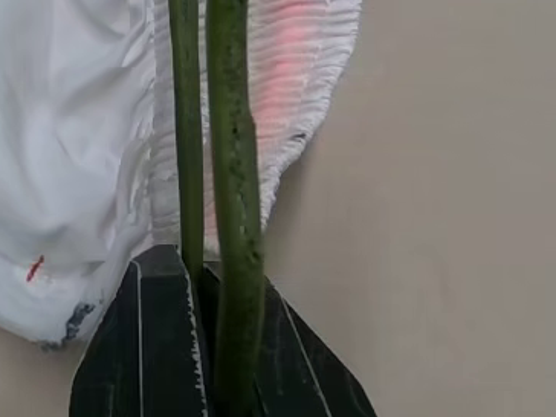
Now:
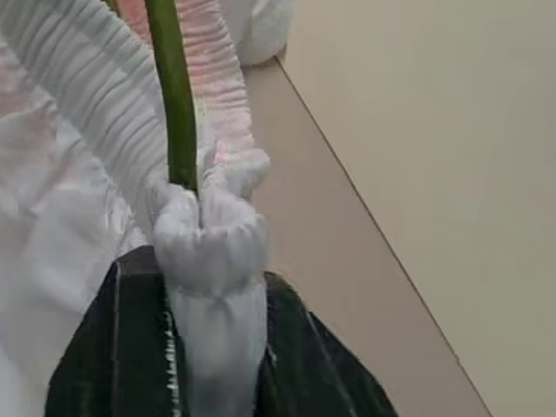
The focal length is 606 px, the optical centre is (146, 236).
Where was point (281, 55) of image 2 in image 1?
out of view
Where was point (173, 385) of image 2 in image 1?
on the gripper
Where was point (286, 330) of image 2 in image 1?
on the gripper
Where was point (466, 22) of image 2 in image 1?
out of view
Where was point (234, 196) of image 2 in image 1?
moved
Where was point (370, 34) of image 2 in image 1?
out of view
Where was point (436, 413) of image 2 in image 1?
out of view
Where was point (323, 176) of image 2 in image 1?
out of view
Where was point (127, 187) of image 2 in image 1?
moved
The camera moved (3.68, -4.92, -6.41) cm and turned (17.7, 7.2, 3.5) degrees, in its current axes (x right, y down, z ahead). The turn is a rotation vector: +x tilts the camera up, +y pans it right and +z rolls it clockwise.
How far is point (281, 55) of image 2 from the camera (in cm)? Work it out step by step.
In image 1: out of view, so can't triangulate
Depth by eye ~ 34.7 cm
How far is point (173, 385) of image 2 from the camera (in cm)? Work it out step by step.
In image 1: it moves with the camera, so can't triangulate
Depth by eye ~ 6.0 cm
